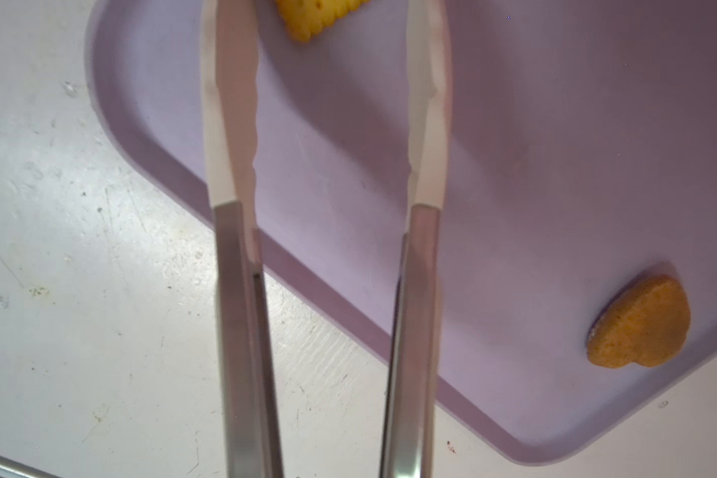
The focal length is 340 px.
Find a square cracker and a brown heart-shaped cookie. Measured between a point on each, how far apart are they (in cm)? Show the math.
Square cracker: pixel (320, 6), depth ≈ 11.8 cm
Brown heart-shaped cookie: pixel (639, 323), depth ≈ 18.1 cm
Difference across the image ≈ 19.8 cm
Depth difference = 18.1 - 11.8 = 6.3 cm
Distance = sqrt(difference across the image^2 + depth difference^2) = sqrt(19.8^2 + 6.3^2) = 20.8 cm
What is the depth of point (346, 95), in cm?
13.8
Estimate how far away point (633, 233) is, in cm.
17.2
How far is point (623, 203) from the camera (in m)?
0.165
